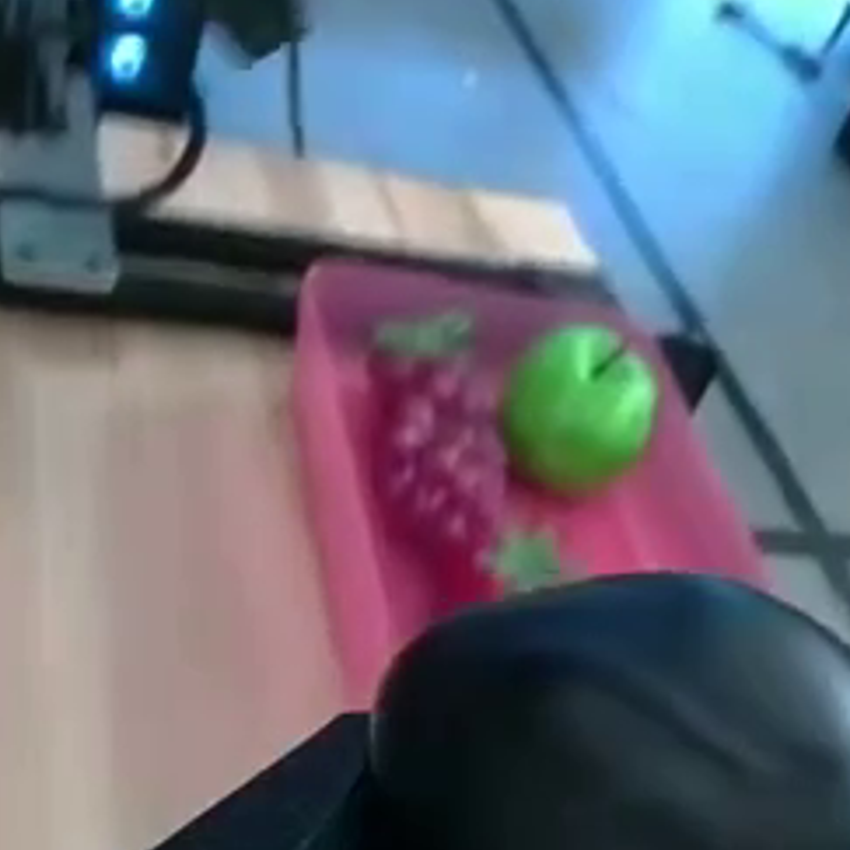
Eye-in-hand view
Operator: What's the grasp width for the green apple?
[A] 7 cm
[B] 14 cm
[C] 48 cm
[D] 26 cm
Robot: A
